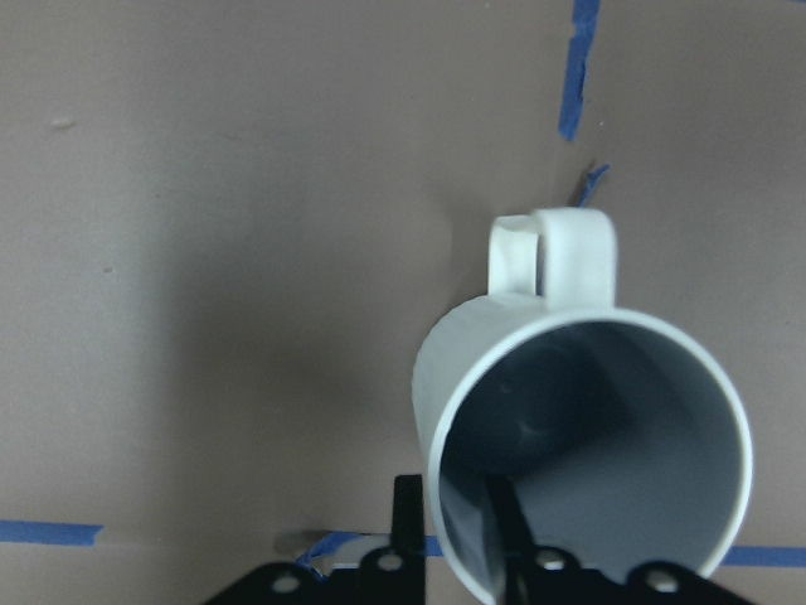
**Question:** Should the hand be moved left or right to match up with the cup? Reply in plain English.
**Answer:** Right.

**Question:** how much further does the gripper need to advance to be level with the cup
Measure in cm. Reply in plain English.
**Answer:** Estimated 6.5 cm.

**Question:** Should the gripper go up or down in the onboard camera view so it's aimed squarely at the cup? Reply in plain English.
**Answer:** Up, in the camera frame.

